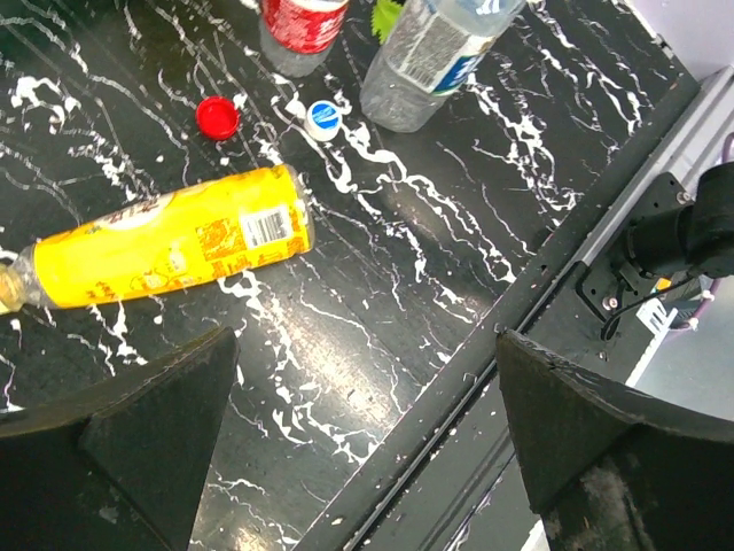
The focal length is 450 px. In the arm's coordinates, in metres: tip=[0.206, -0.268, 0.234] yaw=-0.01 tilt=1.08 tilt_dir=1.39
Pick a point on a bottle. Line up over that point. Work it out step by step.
Bottle: pixel (204, 232)
Where the gripper would land: (278, 350)
Error right in the picture ≈ -0.060 m
Error up in the picture ≈ 0.073 m
Picture right, in the arm's axes = (cos(yaw), sin(yaw)) = (cos(-0.01), sin(-0.01)) = (1.000, -0.010)
Picture up, in the arm's axes = (-sin(yaw), cos(yaw)) = (0.010, 1.000)
Move = error right · picture right + error up · picture up = -0.060 · (1.000, -0.010) + 0.073 · (0.010, 1.000) = (-0.059, 0.074) m
Target = tip + move = (0.206, -0.268) + (-0.059, 0.074) = (0.147, -0.194) m
Distance to move = √((-0.059)² + 0.074²) = 0.095 m
Already lined up (within 0.02 m)? 0.095 ≥ 0.02, so no
